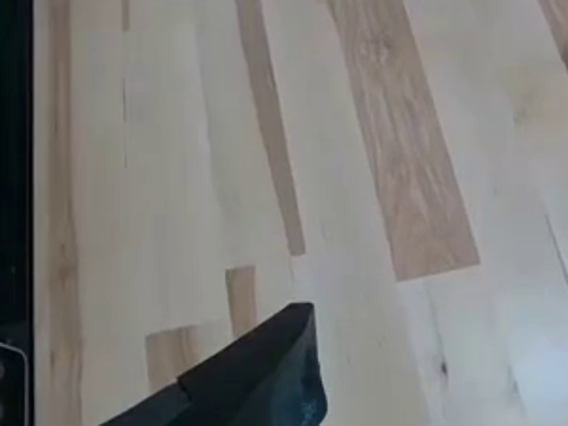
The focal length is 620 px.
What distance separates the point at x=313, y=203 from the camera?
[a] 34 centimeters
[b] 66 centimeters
[a] 34 centimeters
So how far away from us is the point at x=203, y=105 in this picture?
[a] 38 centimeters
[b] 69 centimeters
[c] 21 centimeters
[a] 38 centimeters
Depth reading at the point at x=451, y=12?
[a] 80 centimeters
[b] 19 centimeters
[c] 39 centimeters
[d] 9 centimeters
[c] 39 centimeters
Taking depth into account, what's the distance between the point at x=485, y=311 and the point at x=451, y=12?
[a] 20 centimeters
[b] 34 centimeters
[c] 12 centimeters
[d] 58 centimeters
[a] 20 centimeters
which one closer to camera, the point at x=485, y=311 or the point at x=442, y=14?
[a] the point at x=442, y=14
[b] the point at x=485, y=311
[b] the point at x=485, y=311
